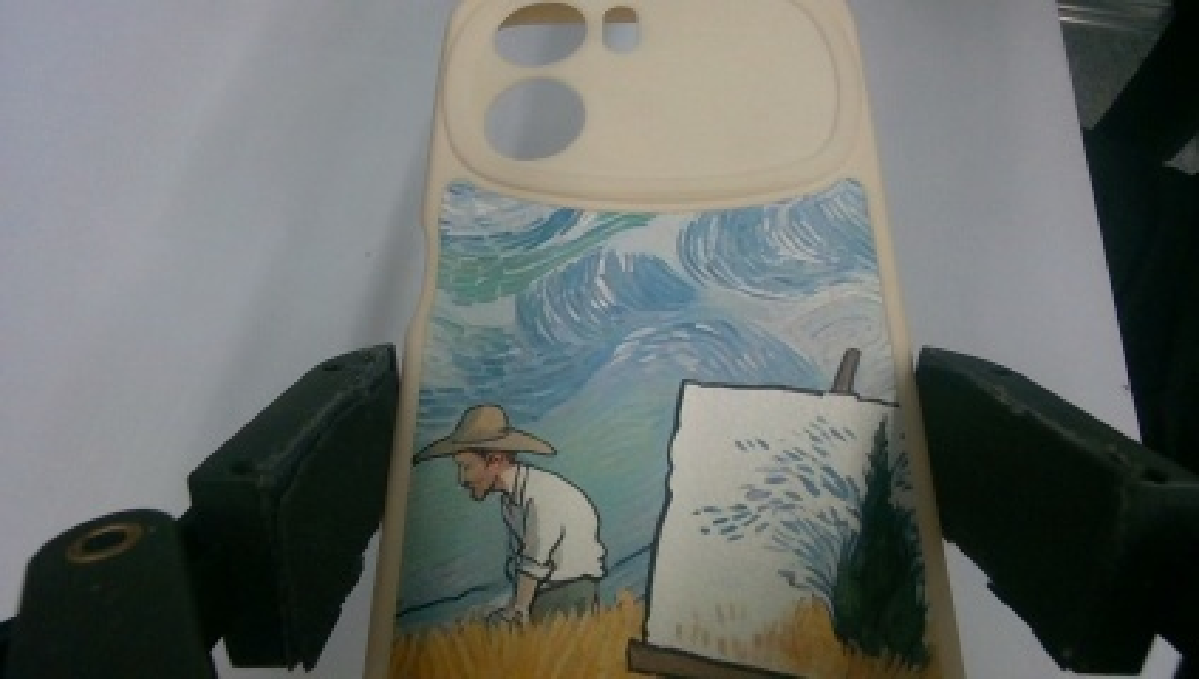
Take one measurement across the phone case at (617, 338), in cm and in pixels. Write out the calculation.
Actual size ~ 7.1 cm
Endpoints: (408, 338), (903, 338)
Size in the image = 903 - 408 = 495 px
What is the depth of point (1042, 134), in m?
0.249
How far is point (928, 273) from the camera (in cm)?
22.2
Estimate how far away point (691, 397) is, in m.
0.085
